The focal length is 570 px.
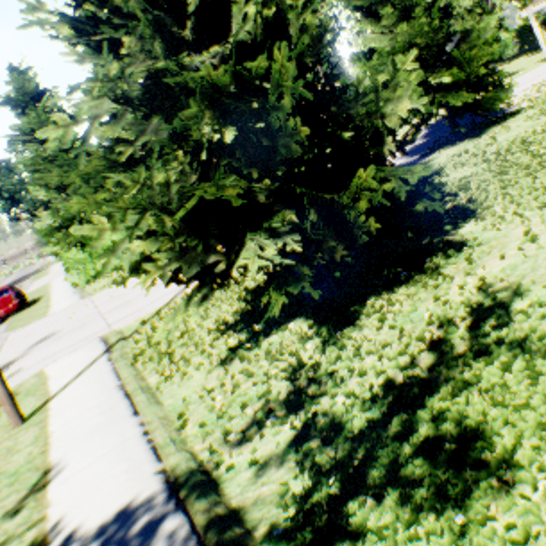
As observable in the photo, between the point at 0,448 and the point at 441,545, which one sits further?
the point at 0,448

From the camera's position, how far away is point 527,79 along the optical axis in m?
28.4

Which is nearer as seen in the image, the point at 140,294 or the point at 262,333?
the point at 262,333

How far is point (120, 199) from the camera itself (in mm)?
6732

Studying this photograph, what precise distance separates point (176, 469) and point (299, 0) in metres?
5.35

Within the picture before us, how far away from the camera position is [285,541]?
15.1 ft

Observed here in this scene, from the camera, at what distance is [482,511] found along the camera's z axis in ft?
12.8

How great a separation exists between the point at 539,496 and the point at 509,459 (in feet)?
1.08

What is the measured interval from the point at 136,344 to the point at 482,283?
8040 mm

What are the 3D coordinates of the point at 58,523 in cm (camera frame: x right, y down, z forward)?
(-209, 239, 671)

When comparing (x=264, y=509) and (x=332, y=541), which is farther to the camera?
(x=264, y=509)

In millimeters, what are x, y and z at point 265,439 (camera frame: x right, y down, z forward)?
(-24, 1589, 6295)

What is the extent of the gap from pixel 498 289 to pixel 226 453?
3507mm

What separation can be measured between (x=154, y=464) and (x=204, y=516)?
1.61 metres

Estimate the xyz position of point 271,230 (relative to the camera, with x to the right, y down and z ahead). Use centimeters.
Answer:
(0, -57, 701)

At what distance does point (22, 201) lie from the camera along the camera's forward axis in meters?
59.3

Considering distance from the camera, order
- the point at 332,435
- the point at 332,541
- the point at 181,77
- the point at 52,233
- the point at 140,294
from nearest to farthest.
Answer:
the point at 332,541 < the point at 332,435 < the point at 181,77 < the point at 140,294 < the point at 52,233

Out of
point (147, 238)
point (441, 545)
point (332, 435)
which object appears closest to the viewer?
point (441, 545)

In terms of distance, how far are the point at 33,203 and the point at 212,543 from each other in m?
55.3

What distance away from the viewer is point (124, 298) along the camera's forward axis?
20302mm

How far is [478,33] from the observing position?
17.5 metres

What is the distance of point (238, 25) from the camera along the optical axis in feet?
22.4

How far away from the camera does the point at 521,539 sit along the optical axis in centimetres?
354
